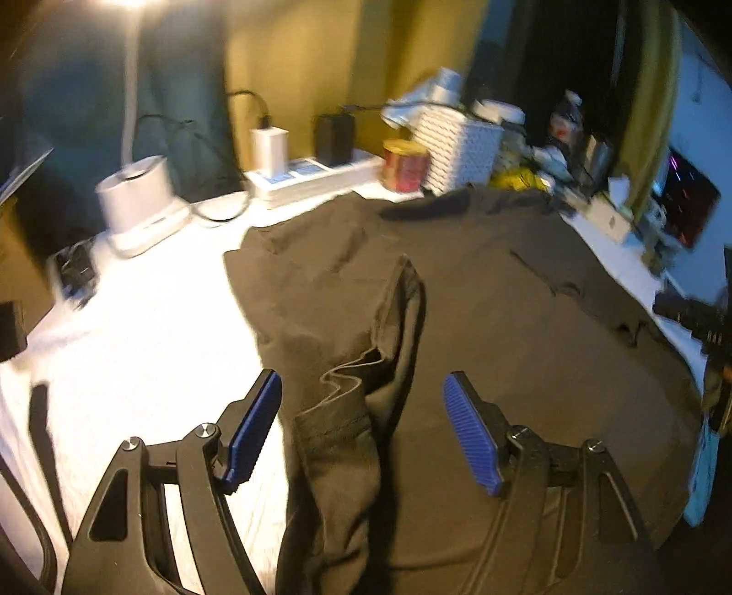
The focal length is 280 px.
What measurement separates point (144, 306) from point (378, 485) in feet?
0.710

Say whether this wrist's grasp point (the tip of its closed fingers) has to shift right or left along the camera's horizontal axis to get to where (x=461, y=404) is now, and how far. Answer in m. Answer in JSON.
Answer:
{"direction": "right", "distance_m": 0.035}

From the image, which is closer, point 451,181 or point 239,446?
point 239,446

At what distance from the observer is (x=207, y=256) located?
230 millimetres

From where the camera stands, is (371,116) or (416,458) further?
(371,116)

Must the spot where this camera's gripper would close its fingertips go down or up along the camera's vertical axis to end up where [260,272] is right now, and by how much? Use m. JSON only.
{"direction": "up", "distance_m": 0.057}

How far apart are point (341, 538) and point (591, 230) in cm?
53.4

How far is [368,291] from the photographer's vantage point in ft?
0.702

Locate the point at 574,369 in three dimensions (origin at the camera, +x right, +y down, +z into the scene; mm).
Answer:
(174, 55, 180)

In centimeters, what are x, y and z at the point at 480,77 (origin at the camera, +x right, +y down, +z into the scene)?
(32.3, -62.6, 54.3)

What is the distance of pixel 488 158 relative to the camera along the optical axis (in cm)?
32.2

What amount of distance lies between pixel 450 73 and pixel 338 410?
381 mm

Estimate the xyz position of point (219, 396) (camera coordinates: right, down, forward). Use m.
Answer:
(-0.087, 0.056, 0.147)

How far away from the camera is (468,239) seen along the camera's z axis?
278 millimetres

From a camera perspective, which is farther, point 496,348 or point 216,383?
point 496,348

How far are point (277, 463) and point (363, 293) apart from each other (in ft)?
0.438

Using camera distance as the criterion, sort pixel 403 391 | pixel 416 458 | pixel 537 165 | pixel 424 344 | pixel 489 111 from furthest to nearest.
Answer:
1. pixel 537 165
2. pixel 489 111
3. pixel 424 344
4. pixel 403 391
5. pixel 416 458

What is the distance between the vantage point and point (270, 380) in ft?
0.324

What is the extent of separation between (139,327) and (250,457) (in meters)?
0.173

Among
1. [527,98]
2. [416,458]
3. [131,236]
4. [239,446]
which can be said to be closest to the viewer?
[239,446]

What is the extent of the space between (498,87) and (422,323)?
0.819m

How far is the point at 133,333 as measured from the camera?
0.531 feet

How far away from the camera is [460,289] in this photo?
22.8 centimetres

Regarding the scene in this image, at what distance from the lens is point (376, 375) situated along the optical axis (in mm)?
159

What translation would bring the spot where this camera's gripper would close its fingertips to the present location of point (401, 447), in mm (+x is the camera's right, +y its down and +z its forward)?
(21, 45, 9)

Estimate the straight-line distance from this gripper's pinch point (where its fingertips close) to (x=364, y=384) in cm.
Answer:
2.7

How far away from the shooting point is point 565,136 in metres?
0.406
